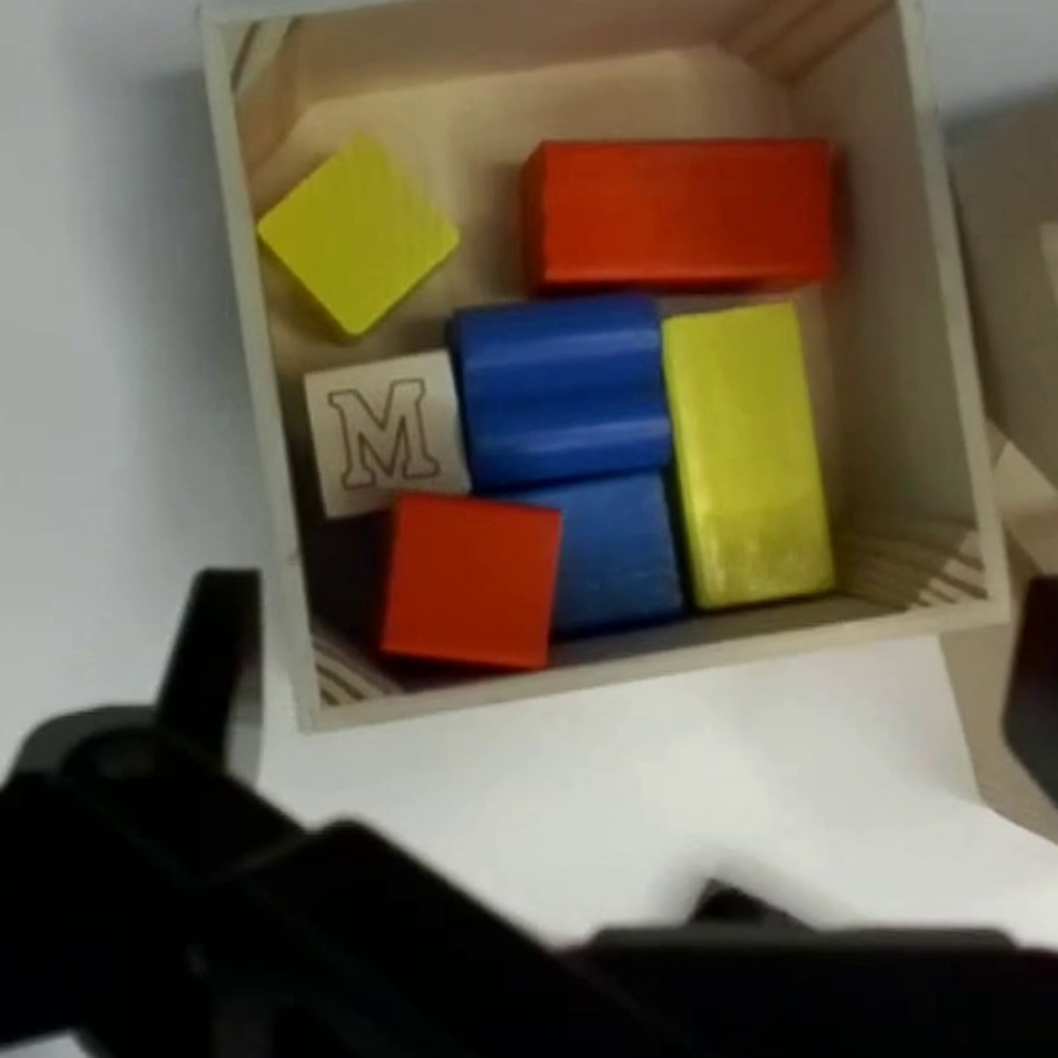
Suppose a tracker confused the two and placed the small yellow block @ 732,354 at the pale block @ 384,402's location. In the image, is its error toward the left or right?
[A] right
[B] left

[B] left

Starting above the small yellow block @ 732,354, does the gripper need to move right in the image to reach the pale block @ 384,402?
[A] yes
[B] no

[B] no

